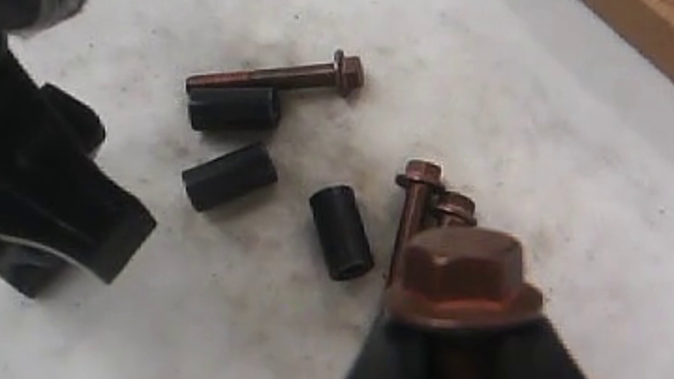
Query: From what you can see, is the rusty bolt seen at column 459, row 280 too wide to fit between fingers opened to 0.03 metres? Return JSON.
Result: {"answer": false}
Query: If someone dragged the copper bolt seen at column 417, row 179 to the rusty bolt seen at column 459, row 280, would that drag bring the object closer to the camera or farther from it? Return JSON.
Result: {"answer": "closer"}
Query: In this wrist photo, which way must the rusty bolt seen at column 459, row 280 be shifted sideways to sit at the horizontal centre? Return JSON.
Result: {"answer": "left"}
